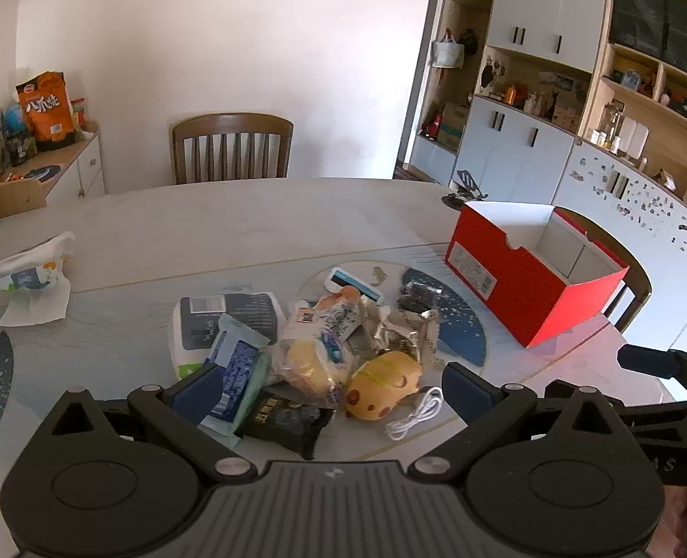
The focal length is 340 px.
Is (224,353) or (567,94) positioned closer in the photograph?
(224,353)

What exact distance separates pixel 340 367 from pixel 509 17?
2877 mm

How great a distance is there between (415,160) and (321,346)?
10.935 ft

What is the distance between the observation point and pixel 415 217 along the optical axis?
67.5 cm

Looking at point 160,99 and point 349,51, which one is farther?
point 349,51

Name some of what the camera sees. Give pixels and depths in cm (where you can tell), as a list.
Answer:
- yellow cheese-shaped toy (384,384): 28.3 cm
- open red box (536,278): 38.6 cm
- crumpled tissue pack (34,269)
- black packet (286,421): 25.1 cm
- coiled white cable (415,414)
- silver foil wrapper (404,330): 34.2 cm

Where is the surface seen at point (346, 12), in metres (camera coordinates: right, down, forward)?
(0.023, -1.052, 1.033)

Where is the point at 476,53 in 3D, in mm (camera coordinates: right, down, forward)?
(1251, -2094, 2467)

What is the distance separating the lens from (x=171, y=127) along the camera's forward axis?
1069 mm

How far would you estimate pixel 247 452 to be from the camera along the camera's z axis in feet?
0.828

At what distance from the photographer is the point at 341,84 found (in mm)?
1242

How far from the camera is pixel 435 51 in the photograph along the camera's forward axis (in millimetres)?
2596

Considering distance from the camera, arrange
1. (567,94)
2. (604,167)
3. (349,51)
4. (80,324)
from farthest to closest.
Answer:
(567,94) → (604,167) → (349,51) → (80,324)

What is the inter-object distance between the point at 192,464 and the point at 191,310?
0.254 meters

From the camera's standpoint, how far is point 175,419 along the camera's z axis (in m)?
0.074

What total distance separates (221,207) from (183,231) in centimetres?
10.1

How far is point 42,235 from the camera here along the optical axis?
16.80 inches

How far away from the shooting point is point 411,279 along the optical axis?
49.8cm
